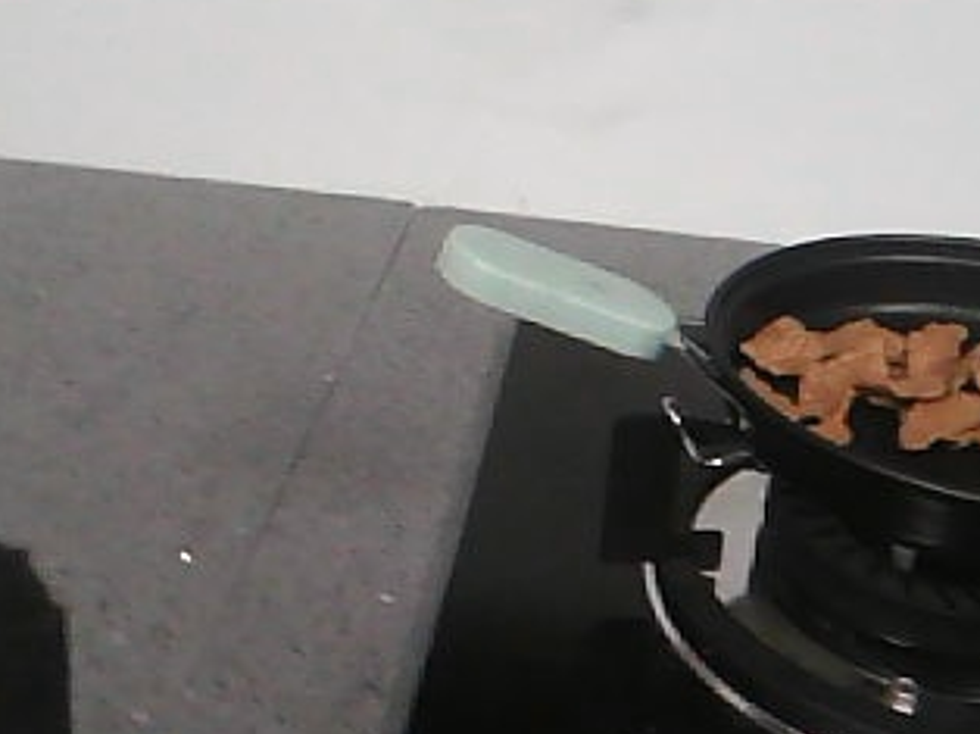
[INFO] the pale green handle tip-to-tip length: 6.4 cm
[INFO] the pale green handle depth estimate: 38.6 cm
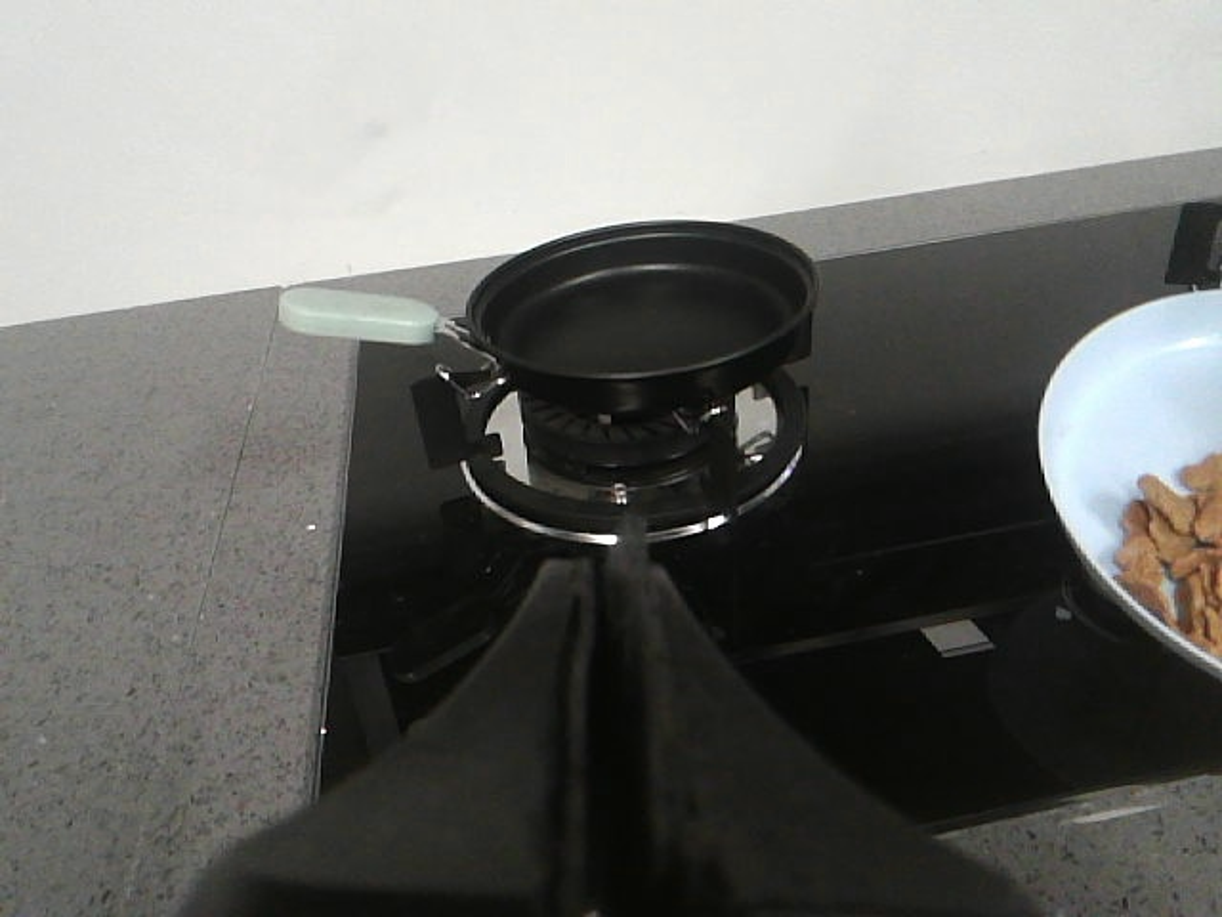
[INFO] the pale green handle depth estimate: 38.4 cm
